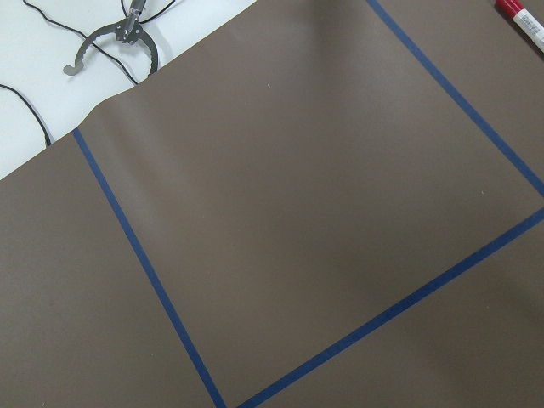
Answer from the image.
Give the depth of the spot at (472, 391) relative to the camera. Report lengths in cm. It's about 38.0 cm away.
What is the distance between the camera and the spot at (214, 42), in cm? Estimated at 50.7 cm.
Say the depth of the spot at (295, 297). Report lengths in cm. I'd estimate 42.7 cm.
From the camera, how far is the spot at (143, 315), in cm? 45.2 cm, roughly.
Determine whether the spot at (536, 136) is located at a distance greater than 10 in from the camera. Yep.
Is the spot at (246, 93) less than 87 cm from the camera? Yep.
